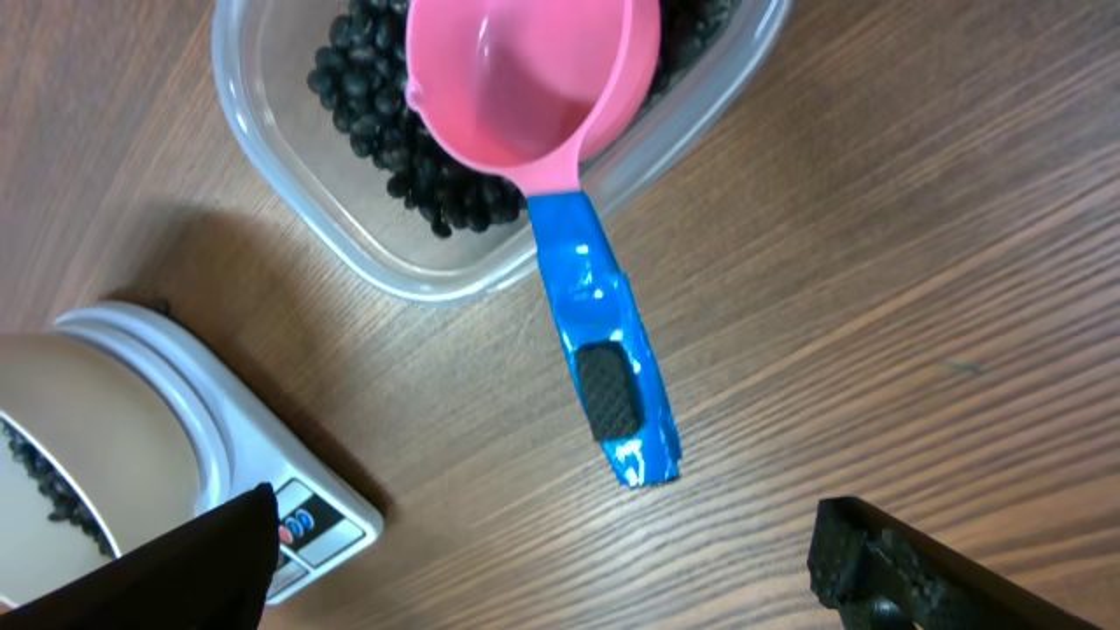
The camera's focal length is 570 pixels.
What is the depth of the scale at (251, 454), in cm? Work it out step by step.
True size ≈ 20.3 cm
Opposite edges: (110, 303), (331, 567)
Apparent size = √((331 - 110)² + (567 - 303)²) = 344 px
Depth = focal length × true size / apparent size = 570 × 20.3 / 344 = 33.6 cm
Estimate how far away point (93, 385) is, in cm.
27.1
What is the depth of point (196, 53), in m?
0.253
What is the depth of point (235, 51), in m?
0.166
